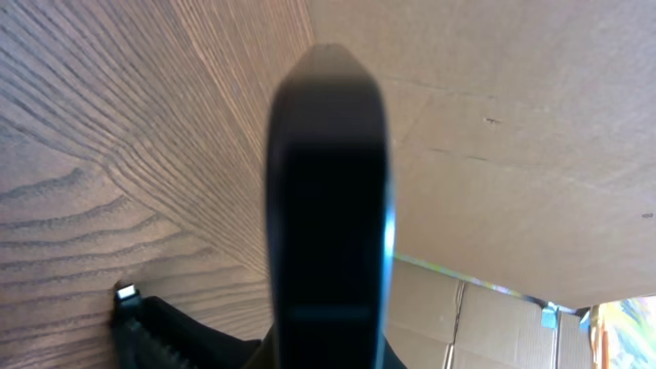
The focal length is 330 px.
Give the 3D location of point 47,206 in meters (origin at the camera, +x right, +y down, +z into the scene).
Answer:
(-0.113, 0.009, 0.133)

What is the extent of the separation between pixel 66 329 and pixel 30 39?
128 millimetres

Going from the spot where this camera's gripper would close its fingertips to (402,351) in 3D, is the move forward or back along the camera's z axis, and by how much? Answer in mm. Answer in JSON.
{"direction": "back", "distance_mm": 31}

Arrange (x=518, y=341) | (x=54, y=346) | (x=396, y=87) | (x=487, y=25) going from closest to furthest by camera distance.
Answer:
(x=54, y=346)
(x=487, y=25)
(x=396, y=87)
(x=518, y=341)

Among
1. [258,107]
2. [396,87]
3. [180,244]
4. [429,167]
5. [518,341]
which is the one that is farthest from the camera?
[518,341]

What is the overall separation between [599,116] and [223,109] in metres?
0.404

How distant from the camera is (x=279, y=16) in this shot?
284 millimetres

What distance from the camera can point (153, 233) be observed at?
19.9cm

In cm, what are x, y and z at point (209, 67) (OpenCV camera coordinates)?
(-7.6, -7.5, 21.0)

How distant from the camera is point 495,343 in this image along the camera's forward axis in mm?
1071

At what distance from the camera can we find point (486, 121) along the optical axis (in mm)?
434

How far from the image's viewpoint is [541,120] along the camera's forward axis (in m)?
0.403

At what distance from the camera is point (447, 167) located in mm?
561

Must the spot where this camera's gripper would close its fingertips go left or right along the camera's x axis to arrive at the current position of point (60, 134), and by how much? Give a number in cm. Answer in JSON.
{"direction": "left", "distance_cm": 10.5}

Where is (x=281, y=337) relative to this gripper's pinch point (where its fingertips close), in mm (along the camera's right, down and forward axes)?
(-7, -7, -36)

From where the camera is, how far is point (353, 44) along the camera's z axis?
1.249ft

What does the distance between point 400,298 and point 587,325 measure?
0.605m

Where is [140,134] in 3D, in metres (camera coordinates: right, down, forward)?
(-0.096, -0.026, 0.170)

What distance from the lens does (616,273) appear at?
722mm

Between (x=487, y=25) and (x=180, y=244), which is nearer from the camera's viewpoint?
(x=180, y=244)

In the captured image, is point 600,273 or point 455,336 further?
point 455,336

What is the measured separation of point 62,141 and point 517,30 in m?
0.359

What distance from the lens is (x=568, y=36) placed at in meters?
0.302

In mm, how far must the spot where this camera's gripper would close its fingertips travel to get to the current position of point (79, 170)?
123

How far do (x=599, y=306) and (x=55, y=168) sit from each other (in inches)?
56.91

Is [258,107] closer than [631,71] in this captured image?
Yes

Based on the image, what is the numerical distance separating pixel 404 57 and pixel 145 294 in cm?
33.9
